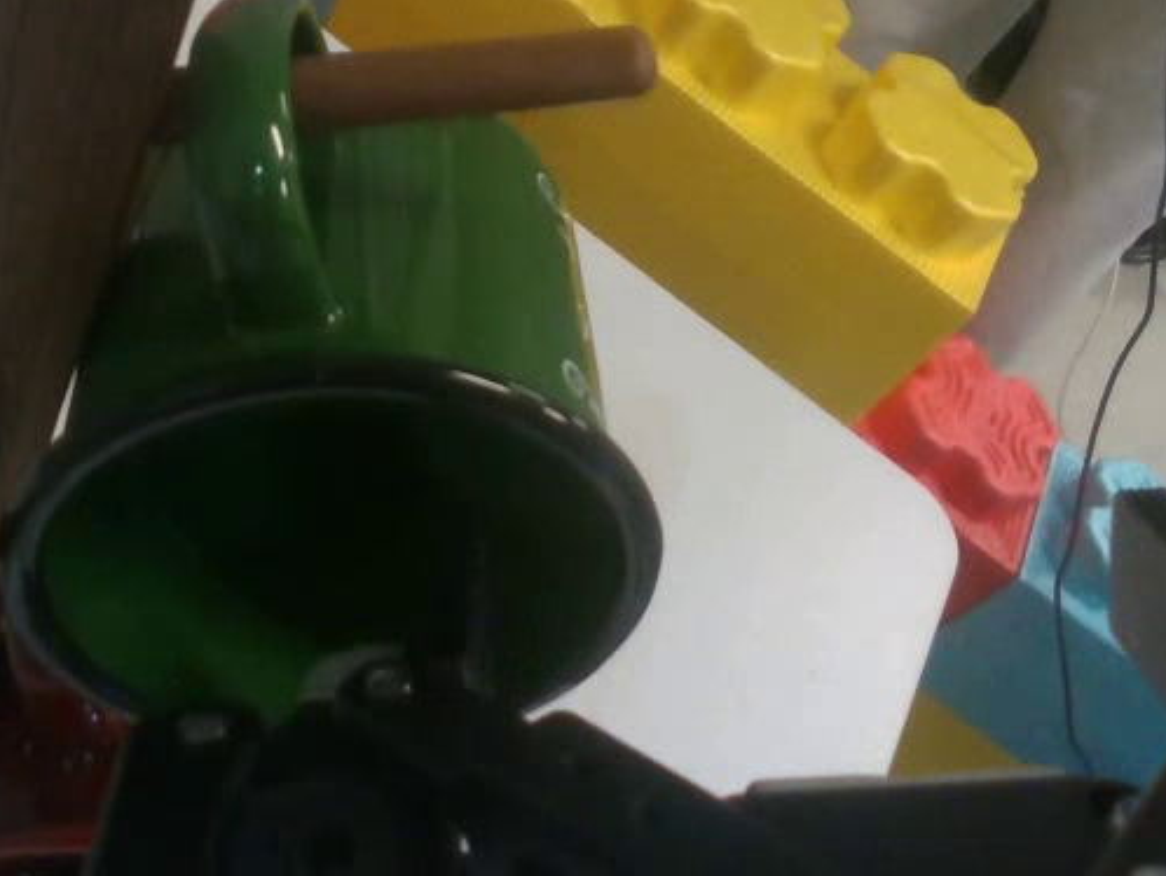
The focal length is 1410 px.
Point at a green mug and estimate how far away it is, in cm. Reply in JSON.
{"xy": [310, 490], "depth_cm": 23.9}
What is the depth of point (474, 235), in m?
0.202
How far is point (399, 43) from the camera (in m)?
0.874
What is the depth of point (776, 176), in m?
0.839
